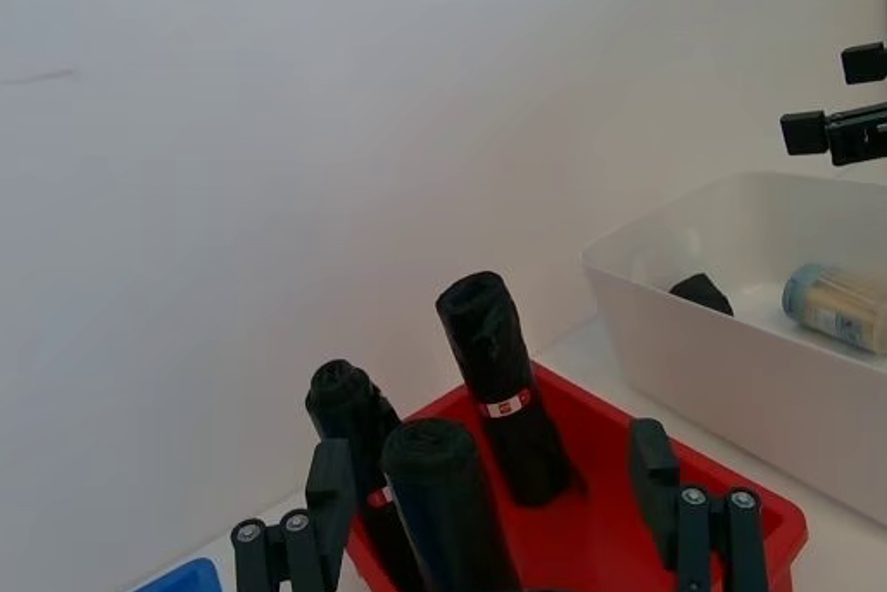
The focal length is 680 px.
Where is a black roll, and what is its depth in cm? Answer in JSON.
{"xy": [477, 308], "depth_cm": 39.3}
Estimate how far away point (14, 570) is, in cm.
45.1
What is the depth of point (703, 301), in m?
0.54
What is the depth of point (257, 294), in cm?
50.0
